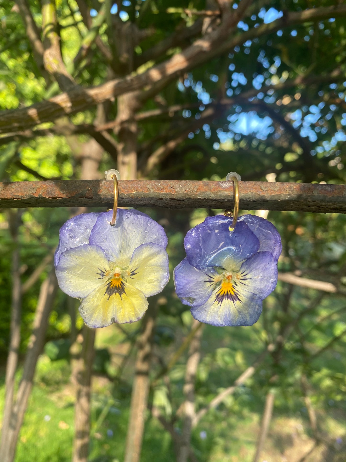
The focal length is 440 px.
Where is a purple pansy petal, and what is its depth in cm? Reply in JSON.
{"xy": [126, 234], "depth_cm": 11.3}
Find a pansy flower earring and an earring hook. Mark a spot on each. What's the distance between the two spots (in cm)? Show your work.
Pansy flower earring: pixel (112, 263), depth: about 11.3 cm
Earring hook: pixel (236, 197), depth: about 10.3 cm
Difference in the image plane: about 3.5 cm
Depth difference = 11.3 - 10.3 = 1.0 cm
Straight-line distance = sqrt(difference in the image plane^2 + depth difference^2) = sqrt(3.5^2 + 1.0^2) = 3.6 cm
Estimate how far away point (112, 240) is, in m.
0.112
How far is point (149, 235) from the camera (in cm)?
11.3
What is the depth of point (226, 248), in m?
0.111
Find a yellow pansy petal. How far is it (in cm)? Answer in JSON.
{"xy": [113, 307], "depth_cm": 11.4}
